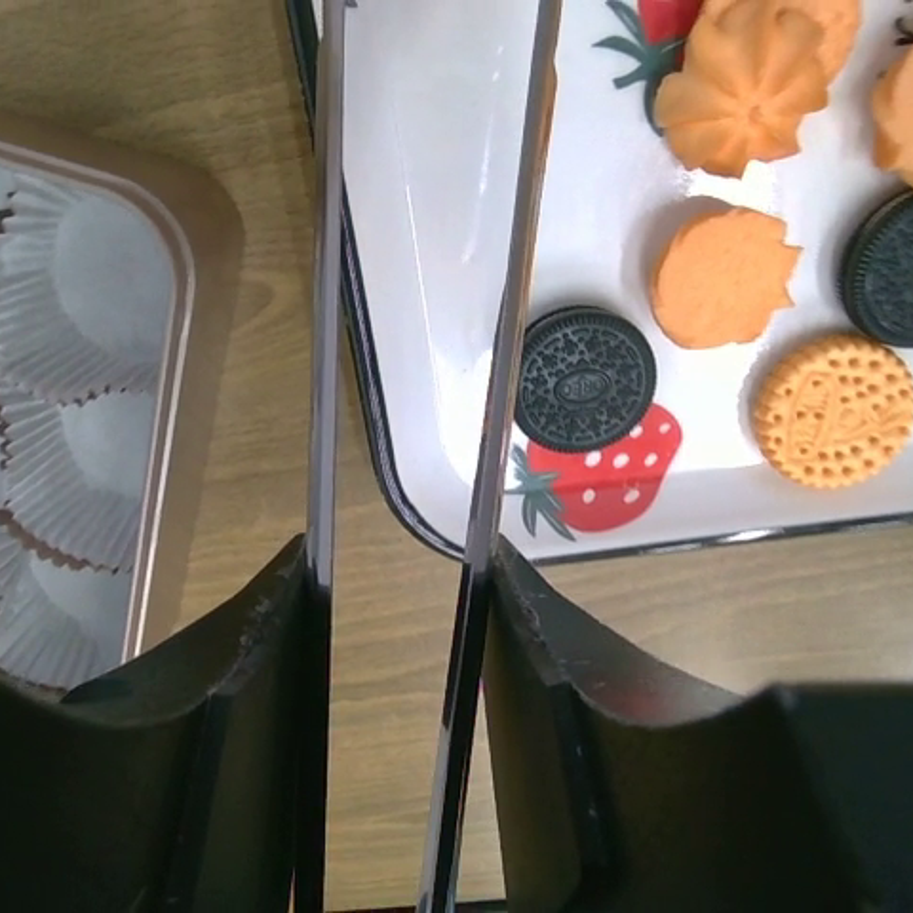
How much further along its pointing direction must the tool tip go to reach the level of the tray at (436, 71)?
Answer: 132 millimetres.
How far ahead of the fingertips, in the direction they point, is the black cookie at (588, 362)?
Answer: 85 millimetres.
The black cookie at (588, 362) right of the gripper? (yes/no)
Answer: Yes.
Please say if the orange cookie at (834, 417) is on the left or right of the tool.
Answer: Right.
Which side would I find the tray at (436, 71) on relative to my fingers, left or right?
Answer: Right.
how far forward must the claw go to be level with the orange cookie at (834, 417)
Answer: 75 millimetres.
